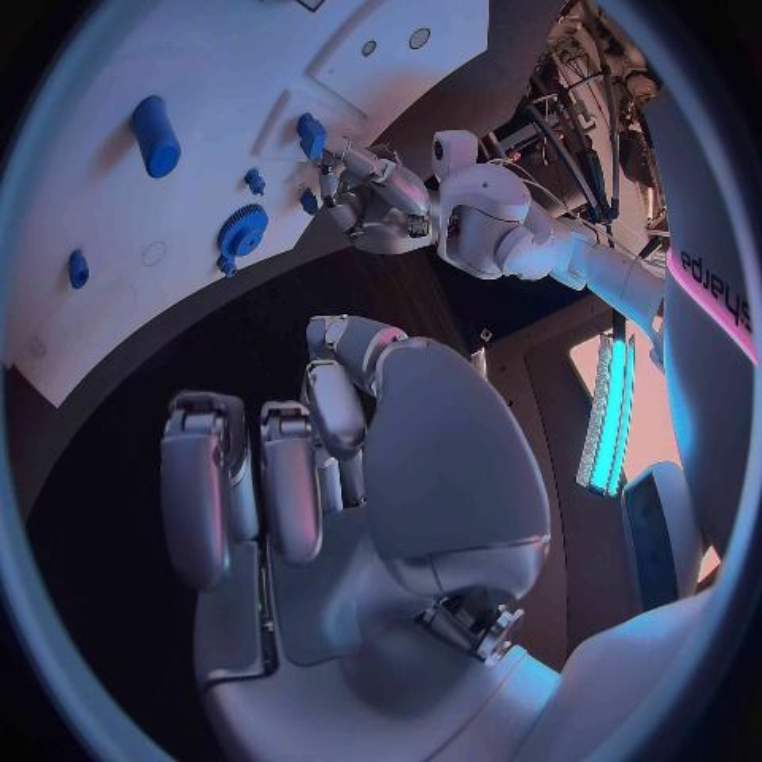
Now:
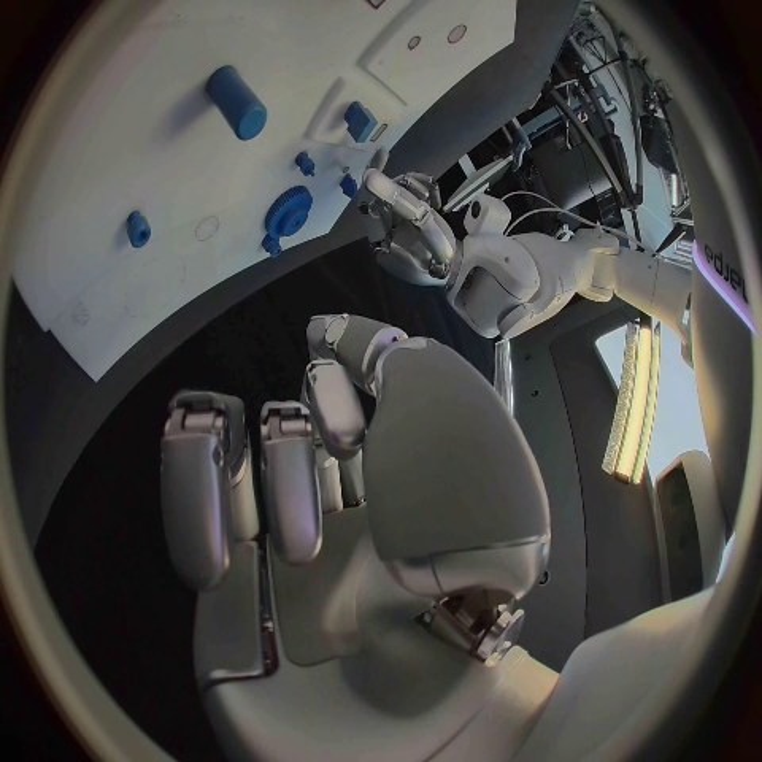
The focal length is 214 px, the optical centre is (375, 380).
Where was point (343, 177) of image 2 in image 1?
[302, 193]
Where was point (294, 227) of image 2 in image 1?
[249, 247]
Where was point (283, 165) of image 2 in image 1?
[231, 185]
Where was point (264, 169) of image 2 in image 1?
[209, 190]
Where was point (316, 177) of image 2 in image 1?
[268, 195]
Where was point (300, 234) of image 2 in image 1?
[257, 253]
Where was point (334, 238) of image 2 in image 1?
[298, 255]
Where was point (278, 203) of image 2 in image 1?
[229, 223]
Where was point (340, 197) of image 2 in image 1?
[301, 214]
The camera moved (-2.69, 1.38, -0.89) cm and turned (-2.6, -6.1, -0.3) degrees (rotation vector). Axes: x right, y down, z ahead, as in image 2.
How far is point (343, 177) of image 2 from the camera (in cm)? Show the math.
Match in image 1: (302, 193)
Lens distortion: too large to triangulate
Depth: about 23.5 cm
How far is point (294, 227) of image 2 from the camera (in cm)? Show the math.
Match in image 1: (249, 247)
Lens distortion: too large to triangulate
Depth: about 21.7 cm
